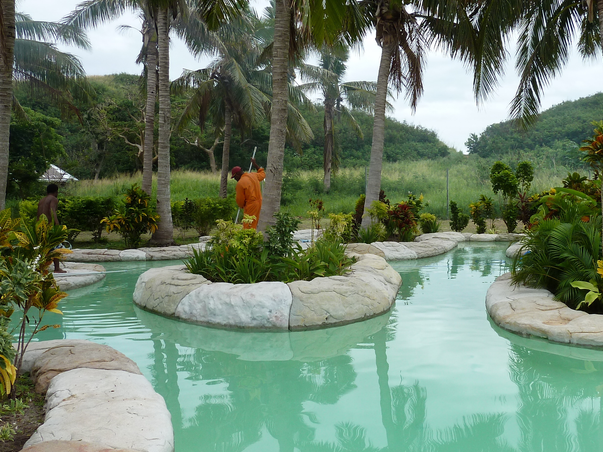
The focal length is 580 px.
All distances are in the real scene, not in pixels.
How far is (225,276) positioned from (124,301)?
1.78 meters

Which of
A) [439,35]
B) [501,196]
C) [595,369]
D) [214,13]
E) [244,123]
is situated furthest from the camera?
[244,123]

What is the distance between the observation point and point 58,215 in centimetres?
1484

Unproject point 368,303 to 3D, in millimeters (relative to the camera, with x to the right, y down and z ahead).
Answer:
(917, 1064, 7864)

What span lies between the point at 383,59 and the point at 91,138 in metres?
22.6

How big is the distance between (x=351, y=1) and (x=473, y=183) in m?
17.0

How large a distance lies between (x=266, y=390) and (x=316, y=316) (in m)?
2.22

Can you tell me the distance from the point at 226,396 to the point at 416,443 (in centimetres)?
179

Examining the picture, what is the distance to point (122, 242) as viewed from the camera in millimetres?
15020

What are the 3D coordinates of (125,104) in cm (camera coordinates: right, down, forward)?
(-917, -637, 3143)

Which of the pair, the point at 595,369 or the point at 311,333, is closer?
the point at 595,369

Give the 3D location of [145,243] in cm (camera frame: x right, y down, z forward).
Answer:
(-383, 45, 1476)

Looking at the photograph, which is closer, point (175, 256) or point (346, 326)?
point (346, 326)

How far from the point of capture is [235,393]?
5.15 meters

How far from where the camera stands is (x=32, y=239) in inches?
208

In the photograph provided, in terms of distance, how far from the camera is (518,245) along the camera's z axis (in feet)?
48.0

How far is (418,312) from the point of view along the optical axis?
320 inches

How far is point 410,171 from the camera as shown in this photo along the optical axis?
3223 cm

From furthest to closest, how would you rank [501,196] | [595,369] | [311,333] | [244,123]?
1. [244,123]
2. [501,196]
3. [311,333]
4. [595,369]

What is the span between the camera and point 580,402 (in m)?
4.73

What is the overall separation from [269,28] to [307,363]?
80.9ft

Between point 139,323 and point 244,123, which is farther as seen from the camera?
point 244,123

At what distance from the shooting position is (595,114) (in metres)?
36.9
